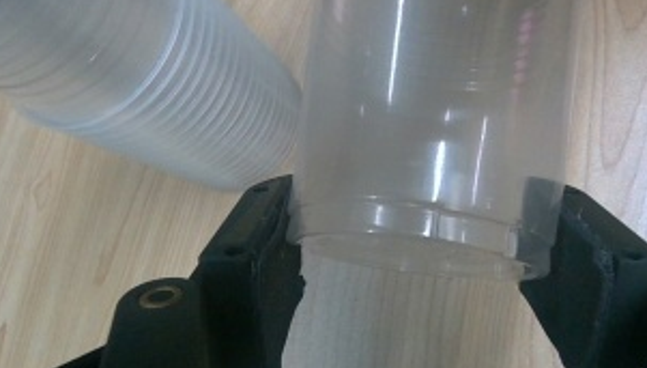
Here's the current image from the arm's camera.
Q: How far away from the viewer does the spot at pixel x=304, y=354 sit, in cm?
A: 19.9
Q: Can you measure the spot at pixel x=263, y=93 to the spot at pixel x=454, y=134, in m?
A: 0.129
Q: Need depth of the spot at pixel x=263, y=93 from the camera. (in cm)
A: 18.9
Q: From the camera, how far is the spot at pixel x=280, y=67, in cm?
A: 21.0
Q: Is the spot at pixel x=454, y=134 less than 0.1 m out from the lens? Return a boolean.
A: True
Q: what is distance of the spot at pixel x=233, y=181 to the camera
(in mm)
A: 215
